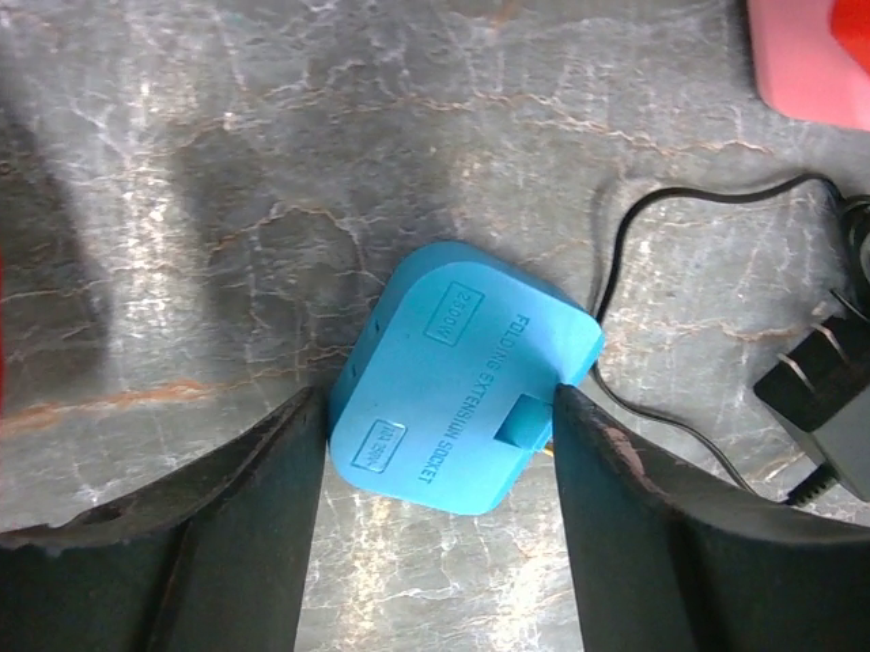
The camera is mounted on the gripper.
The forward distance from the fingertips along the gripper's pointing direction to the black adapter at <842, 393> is 1.0 cm.
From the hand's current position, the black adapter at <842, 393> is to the right.
